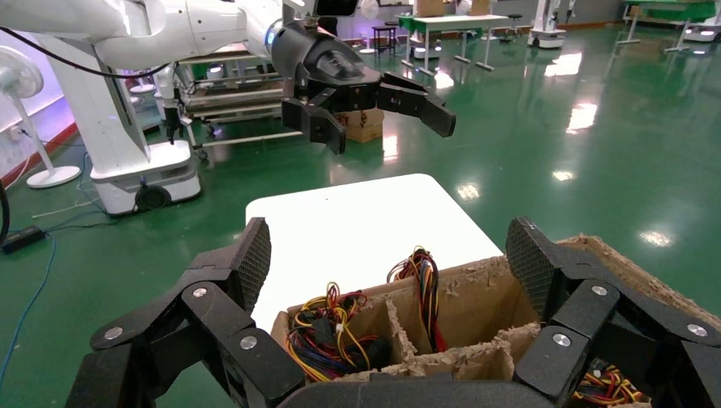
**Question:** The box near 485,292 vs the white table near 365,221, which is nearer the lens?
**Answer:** the box

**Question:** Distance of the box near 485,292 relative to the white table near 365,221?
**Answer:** roughly 0.558 meters

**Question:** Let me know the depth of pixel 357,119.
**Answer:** roughly 3.021 meters

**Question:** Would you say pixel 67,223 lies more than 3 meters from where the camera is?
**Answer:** no

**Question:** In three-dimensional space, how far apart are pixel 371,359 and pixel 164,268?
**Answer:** roughly 1.725 meters

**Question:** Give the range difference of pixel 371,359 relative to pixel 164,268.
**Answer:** roughly -1.419 meters

